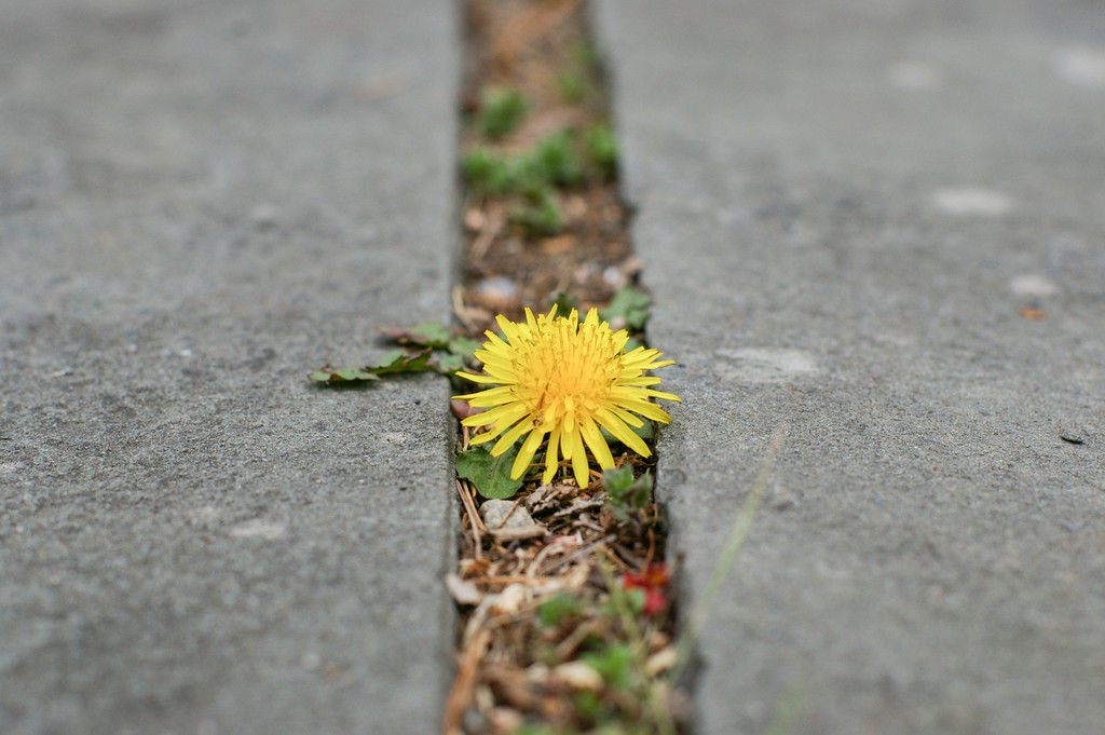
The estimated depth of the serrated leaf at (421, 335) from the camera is ten inches.
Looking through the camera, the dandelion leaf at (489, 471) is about nine inches away.
